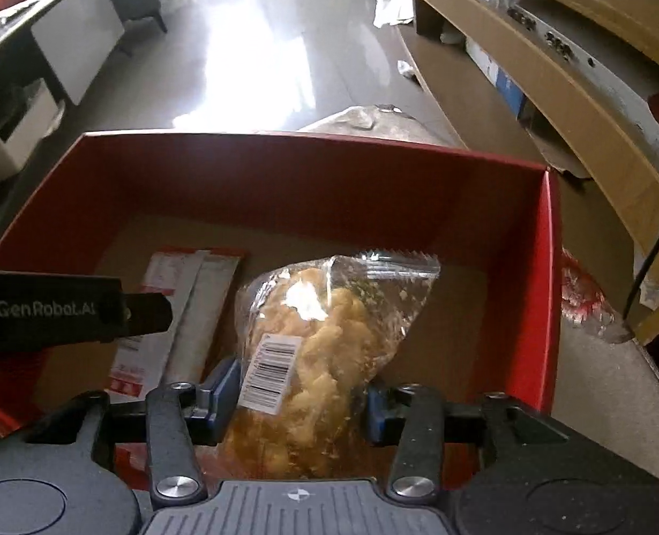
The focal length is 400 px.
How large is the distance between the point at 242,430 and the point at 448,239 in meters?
0.135

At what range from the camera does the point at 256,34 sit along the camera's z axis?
1.105 meters

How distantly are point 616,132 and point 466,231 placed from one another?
154 millimetres

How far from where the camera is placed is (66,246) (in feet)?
0.728

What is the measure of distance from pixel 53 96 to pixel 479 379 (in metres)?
1.077

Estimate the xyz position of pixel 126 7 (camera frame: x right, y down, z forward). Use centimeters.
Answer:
(-73.1, -98.4, 111.5)

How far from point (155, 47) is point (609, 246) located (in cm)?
148.9

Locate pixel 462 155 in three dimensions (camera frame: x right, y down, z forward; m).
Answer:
(0.055, -0.046, 0.153)

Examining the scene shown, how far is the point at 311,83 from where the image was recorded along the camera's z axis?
2.790 ft

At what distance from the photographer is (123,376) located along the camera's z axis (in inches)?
7.15

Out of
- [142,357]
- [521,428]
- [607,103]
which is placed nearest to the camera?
[521,428]

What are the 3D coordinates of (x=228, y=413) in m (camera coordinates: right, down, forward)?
(-0.027, 0.040, 0.101)

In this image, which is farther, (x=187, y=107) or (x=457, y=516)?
(x=187, y=107)

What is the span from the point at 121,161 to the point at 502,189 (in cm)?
22.2

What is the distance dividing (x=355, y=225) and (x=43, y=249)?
0.635 feet

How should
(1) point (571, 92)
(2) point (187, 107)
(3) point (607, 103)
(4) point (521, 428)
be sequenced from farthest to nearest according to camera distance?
(2) point (187, 107) > (1) point (571, 92) > (3) point (607, 103) > (4) point (521, 428)

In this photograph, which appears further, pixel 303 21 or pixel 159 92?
pixel 303 21

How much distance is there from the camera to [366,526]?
0.156 feet

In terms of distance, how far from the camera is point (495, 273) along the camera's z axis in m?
0.189

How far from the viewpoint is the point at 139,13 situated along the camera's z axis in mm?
1167

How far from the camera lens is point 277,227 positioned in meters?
0.229

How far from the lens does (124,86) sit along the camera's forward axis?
1.049 m

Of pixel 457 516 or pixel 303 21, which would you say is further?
pixel 303 21
